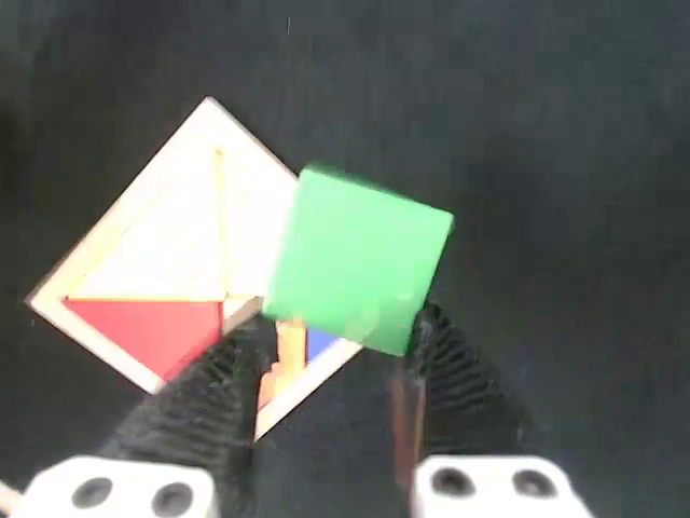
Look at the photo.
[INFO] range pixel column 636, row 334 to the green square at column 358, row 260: 18.0 cm
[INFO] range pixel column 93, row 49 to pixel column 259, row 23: 6.3 cm
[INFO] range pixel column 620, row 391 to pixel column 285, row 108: 21.0 cm
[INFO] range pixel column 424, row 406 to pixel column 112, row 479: 5.4 cm
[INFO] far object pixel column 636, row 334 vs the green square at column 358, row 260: pixel column 636, row 334
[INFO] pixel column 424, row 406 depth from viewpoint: 9.3 cm
